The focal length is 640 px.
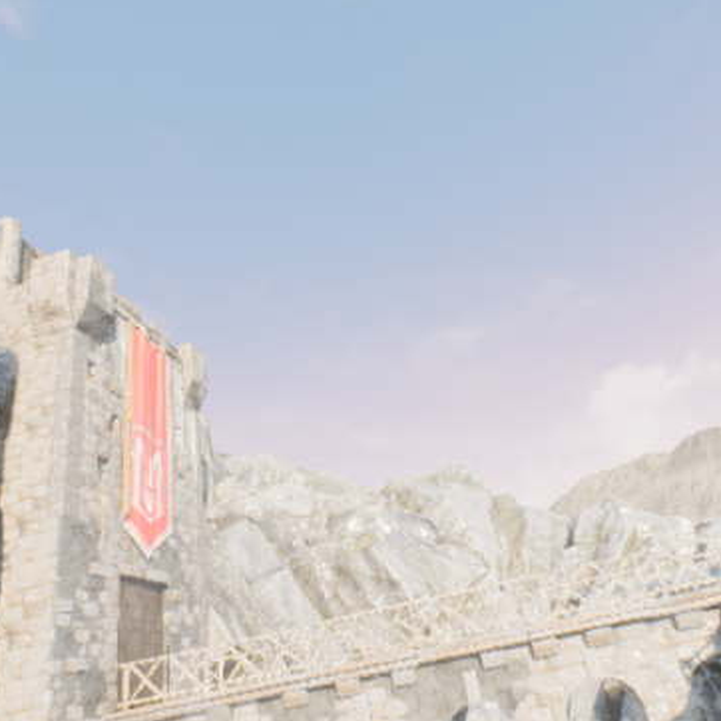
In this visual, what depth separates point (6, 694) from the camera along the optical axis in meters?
17.4

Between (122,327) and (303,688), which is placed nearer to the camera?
(303,688)

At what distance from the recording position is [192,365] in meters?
29.4

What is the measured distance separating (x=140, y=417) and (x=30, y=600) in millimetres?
7592

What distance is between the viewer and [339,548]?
119ft

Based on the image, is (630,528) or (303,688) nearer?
(303,688)

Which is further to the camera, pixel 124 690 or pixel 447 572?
pixel 447 572

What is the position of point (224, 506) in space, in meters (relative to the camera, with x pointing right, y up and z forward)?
(-7.30, -7.80, 34.84)

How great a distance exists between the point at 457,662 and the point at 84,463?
505 inches

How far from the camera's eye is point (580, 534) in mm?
39034

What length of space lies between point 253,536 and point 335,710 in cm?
1647

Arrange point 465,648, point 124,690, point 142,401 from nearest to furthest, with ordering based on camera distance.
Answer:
point 465,648 < point 124,690 < point 142,401

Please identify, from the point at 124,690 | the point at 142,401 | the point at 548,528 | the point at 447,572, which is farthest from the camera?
the point at 548,528

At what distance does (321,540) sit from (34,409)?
19.7m

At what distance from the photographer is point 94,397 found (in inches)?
874

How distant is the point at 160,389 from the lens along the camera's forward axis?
87.2 ft

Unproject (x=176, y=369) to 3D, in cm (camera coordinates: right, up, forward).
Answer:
(-825, -36, 2884)

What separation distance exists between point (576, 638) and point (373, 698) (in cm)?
553

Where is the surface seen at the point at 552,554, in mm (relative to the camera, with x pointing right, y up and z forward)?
(11829, -11855, 39607)

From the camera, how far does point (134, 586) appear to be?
22161 millimetres

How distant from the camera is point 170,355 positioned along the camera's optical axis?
93.8ft

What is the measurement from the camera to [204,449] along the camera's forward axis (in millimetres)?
35804

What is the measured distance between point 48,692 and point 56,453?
21.5ft
